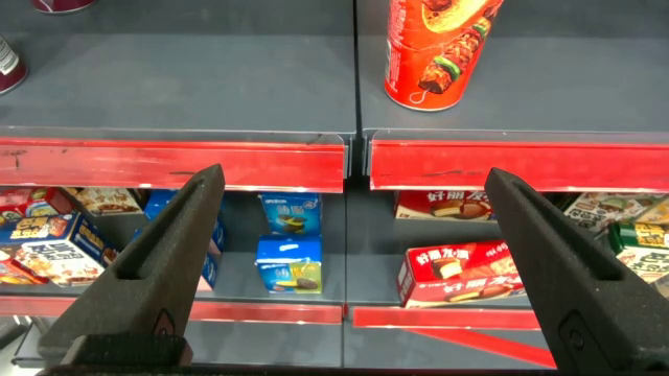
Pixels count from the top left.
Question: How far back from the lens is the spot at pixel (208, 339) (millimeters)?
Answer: Approximately 795 mm.

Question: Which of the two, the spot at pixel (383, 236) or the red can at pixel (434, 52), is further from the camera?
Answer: The spot at pixel (383, 236).

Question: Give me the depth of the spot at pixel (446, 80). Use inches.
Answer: Approximately 10 in.

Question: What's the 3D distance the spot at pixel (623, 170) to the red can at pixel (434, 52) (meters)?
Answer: Approximately 0.17 m.

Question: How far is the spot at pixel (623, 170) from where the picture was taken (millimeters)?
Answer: Approximately 251 mm.

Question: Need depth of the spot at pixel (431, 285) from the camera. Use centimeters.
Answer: Approximately 49 cm.

